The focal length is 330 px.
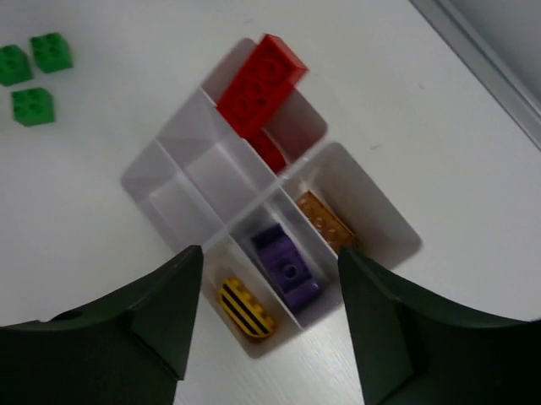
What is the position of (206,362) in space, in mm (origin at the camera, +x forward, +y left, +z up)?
(320, 68, -151)

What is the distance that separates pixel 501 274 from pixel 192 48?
0.42 m

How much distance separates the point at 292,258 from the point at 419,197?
161 millimetres

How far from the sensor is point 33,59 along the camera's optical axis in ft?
1.14

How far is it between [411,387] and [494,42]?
47.9cm

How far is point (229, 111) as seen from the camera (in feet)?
0.78

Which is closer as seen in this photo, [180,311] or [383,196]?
[180,311]

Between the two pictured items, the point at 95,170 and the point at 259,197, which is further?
the point at 95,170

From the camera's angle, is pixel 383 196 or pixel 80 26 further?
pixel 80 26

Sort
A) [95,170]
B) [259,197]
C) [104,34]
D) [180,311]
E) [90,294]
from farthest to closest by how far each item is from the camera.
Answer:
[104,34] → [95,170] → [90,294] → [259,197] → [180,311]

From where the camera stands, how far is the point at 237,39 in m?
0.38

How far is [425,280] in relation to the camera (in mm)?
341

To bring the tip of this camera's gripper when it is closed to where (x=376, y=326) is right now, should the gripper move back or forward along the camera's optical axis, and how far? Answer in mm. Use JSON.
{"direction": "back", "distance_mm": 52}

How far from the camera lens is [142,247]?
0.34 m

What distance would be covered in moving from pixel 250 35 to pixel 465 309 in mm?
384

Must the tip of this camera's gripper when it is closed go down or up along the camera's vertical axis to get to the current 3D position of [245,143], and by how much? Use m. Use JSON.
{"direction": "up", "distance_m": 0.067}

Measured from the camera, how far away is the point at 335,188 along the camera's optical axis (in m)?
0.29

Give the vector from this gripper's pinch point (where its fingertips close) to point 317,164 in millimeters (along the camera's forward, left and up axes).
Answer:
(111, -34, 54)

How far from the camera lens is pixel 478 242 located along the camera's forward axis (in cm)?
35.0

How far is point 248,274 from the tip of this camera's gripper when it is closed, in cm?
17.6

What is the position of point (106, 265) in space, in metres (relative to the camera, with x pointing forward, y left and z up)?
(0.332, 0.170, -0.059)

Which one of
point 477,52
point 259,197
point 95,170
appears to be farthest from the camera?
point 477,52

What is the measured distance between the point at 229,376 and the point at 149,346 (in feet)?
0.88

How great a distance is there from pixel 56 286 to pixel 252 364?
209mm

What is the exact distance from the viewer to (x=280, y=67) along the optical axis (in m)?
0.21

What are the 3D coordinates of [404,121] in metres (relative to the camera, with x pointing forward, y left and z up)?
(0.370, -0.143, 0.095)

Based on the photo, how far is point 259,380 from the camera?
1.046 feet
